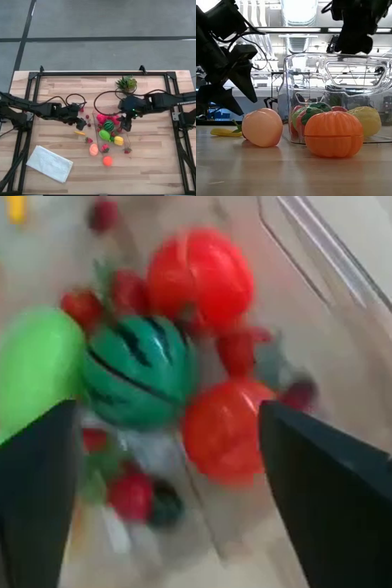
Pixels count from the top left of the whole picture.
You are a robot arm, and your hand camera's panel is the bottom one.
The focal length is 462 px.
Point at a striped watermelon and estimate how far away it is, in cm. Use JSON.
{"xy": [139, 369], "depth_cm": 21.7}
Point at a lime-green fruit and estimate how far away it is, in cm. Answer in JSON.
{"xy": [34, 369], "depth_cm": 24.5}
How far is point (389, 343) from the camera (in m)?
0.266
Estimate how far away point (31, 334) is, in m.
0.251
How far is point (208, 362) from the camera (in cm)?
25.8
